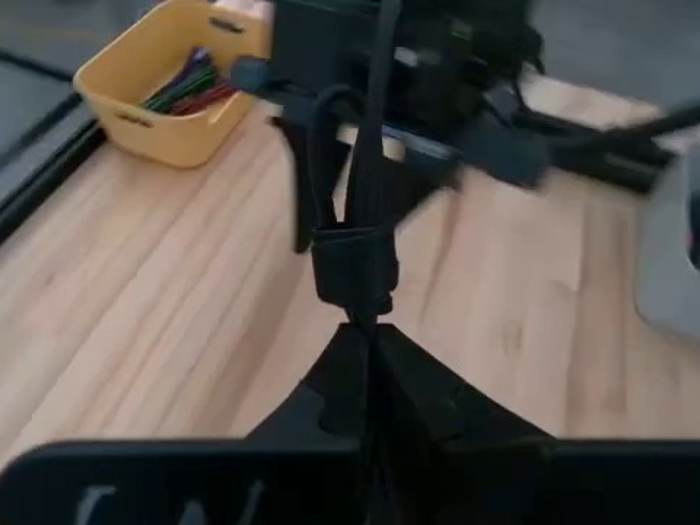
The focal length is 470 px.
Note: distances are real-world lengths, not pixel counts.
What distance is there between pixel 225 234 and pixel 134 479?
44.3 centimetres

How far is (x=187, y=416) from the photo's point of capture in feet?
1.17

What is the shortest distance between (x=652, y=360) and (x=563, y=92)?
0.37 m

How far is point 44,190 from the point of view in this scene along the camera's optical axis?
0.46 meters

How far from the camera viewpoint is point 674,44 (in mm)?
2395

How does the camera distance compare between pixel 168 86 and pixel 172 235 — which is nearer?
pixel 172 235

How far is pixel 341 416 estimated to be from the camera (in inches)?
2.52

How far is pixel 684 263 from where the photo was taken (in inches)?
15.50

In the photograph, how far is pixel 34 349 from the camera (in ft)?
1.23

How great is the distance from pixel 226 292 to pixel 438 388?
0.37 metres

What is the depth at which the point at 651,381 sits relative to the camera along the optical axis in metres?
0.42

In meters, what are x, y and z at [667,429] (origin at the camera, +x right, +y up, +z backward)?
(0.260, -0.137, -0.395)

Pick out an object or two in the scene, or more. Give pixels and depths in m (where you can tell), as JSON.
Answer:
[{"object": "strap", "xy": [353, 270], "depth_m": 0.094}, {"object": "black USB cable", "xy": [352, 175]}]

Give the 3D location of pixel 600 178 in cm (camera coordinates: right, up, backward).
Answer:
(29.0, 9.7, -56.0)

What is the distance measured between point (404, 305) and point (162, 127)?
287 mm

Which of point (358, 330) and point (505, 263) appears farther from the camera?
point (505, 263)

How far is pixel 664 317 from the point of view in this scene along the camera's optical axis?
1.451ft

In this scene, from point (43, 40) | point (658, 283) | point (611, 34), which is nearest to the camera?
point (658, 283)
